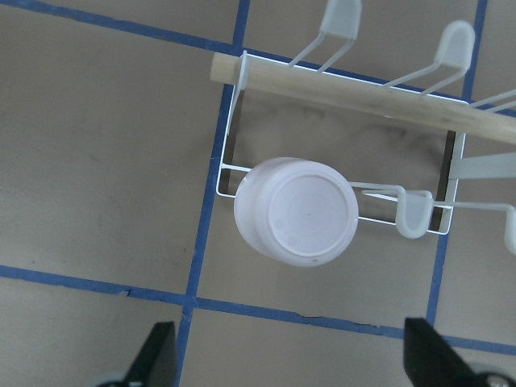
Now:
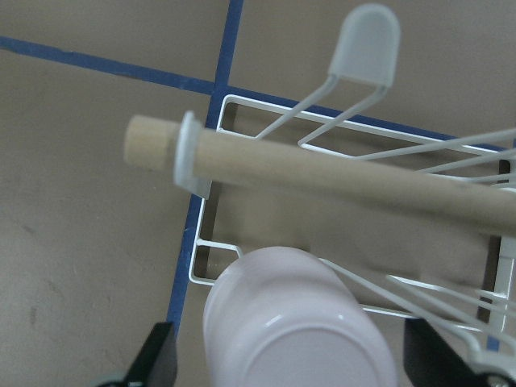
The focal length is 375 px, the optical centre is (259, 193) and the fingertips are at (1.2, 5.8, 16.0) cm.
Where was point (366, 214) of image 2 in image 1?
[347, 145]
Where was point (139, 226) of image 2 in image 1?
[177, 156]
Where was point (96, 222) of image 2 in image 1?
[144, 153]
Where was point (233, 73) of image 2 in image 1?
[246, 37]
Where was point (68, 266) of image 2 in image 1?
[124, 185]
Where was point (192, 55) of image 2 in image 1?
[214, 23]
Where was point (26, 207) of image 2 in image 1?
[90, 141]
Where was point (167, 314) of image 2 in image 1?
[199, 221]
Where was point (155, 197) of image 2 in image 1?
[188, 134]
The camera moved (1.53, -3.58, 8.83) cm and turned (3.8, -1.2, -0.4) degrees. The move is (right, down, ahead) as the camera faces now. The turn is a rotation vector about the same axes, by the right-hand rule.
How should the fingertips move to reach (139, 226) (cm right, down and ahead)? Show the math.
Match in image 1: (177, 156)
Lens distortion: small
Without the rotation = (177, 156) rotated by (-3.8, 1.2, 0.4) degrees = (186, 181)
Shift in x = 186 - 139 = 47 px
Pixels from centre = 186 - 259 = -73 px
Depth = (focal length · move right - pixels from centre · move ahead) / shift = (375 · 1.53 - (-73) · 8.83) / 47 = (573.75 - (-644.59)) / 47 = 1218.34 / 47 = 25.9 cm
Right of the camera = (x - centre x) · depth / focal length = (139 - 259) · 25.9 / 375 = -8.3 cm
Down from the camera = (y - centre y) · depth / focal length = (226 - 193) · 25.9 / 375 = 2.3 cm
From the fingertips = (right, down, depth) - fingertips = (-8.3, 2.3, 25.9) - (1.2, 5.8, 16.0) = (-9.5, -3.5, 9.9) cm
If I closed now, would that point be between the fingertips? no
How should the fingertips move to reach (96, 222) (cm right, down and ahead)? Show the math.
Match in image 1: (144, 153)
Lens distortion: small
Without the rotation = (144, 153) rotated by (-3.8, 1.2, 0.4) degrees = (153, 177)
Shift in x = 153 - 96 = 57 px
Pixels from centre = 153 - 259 = -106 px
Depth = (focal length · move right - pixels from centre · move ahead) / shift = (375 · 1.53 - (-106) · 8.83) / 57 = (573.75 - (-935.98)) / 57 = 1509.73 / 57 = 26.5 cm
Right of the camera = (x - centre x) · depth / focal length = (96 - 259) · 26.5 / 375 = -11.5 cm
Down from the camera = (y - centre y) · depth / focal length = (222 - 193) · 26.5 / 375 = 2.0 cm
From the fingertips = (right, down, depth) - fingertips = (-11.5, 2.0, 26.5) - (1.2, 5.8, 16.0) = (-12.7, -3.8, 10.5) cm
If I closed now, would that point be between the fingertips? no
